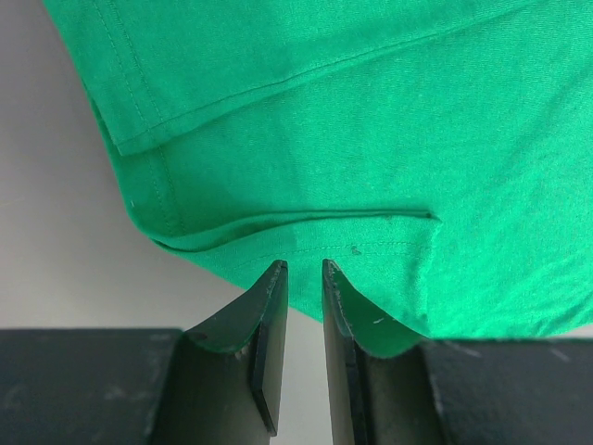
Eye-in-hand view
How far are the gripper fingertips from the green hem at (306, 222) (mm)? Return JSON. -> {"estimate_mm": 29}
